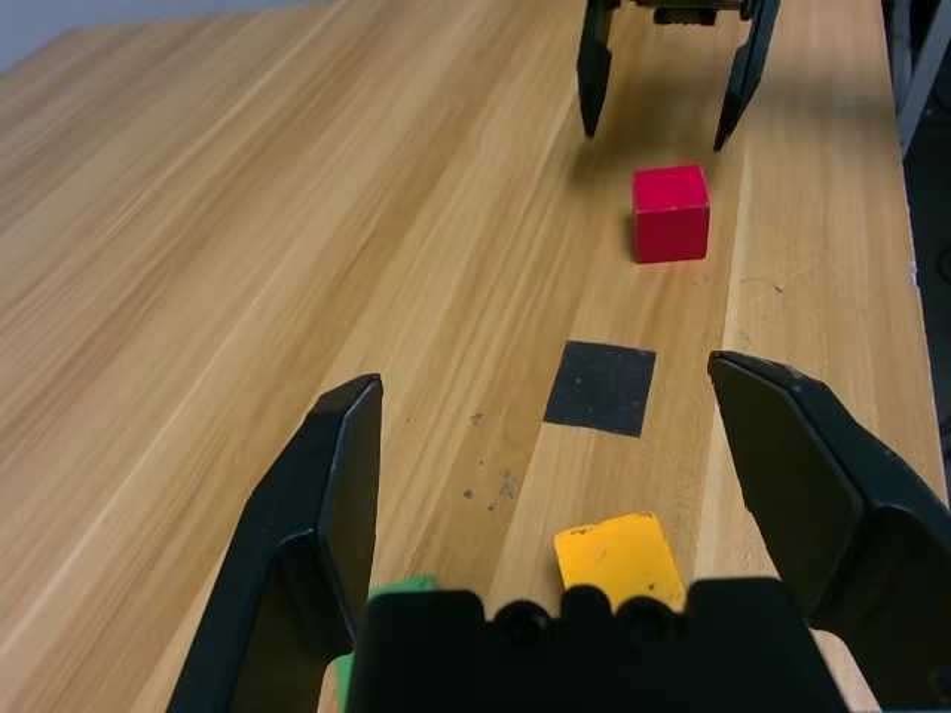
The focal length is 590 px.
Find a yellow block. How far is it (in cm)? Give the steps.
Pixel: (617, 556)
Edges: (561, 584), (673, 558)
Size in pixels = √((673 - 561)² + (584 - 558)²) = 115 px
Physical size ≈ 4.1 cm
Distance from the camera = focal length × physical size / size in pixels = 590 × 4.1 / 115 = 21.0 cm
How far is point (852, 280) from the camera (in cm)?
31.4
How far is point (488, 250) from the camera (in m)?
0.397
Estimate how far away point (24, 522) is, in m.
0.326
